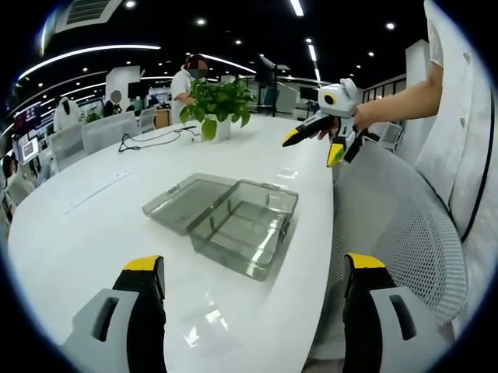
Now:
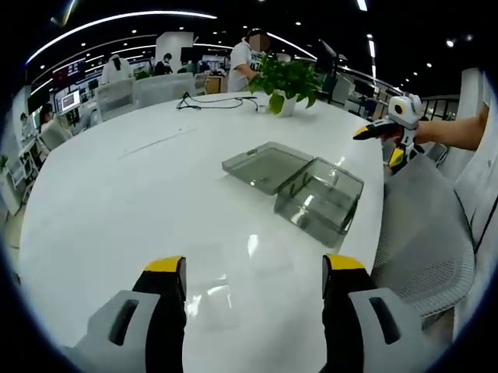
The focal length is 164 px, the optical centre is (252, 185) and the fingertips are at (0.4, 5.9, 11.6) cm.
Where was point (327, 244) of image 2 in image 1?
[257, 278]
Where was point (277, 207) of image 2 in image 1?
[196, 245]
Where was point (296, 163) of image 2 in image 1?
[220, 191]
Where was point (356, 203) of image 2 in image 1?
[289, 222]
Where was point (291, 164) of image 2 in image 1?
[214, 193]
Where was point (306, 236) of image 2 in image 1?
[232, 273]
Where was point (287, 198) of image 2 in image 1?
[204, 235]
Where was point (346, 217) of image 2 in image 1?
[278, 241]
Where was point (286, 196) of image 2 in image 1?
[201, 234]
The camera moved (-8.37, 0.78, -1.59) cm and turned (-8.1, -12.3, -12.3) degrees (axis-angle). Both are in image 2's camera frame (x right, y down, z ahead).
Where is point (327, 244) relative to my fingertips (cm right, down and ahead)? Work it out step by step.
In image 1: (257, 278)
Lens distortion: too large to triangulate
Estimated depth ≈ 21.3 cm
Right of the camera ≈ 11.0 cm
Down from the camera ≈ 8.6 cm
From the fingertips = (right, down, depth) − fingertips = (11.0, 8.6, 21.3) − (0.4, 5.9, 11.6) = (10.6, 2.7, 9.7) cm
Between the fingers? no
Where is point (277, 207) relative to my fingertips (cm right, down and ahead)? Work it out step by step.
In image 1: (196, 245)
Lens distortion: too large to triangulate
Estimated depth ≈ 24.5 cm
Right of the camera = (x − centre x) × depth ÷ focal length = (277 − 252) × 24.5 ÷ 164 = 3.7 cm
Down from the camera = (y − centre y) × depth ÷ focal length = (207 − 185) × 24.5 ÷ 164 = 3.3 cm
From the fingertips = (right, down, depth) − fingertips = (3.7, 3.3, 24.5) − (0.4, 5.9, 11.6) = (3.3, -2.6, 12.9) cm
Between the fingers? no
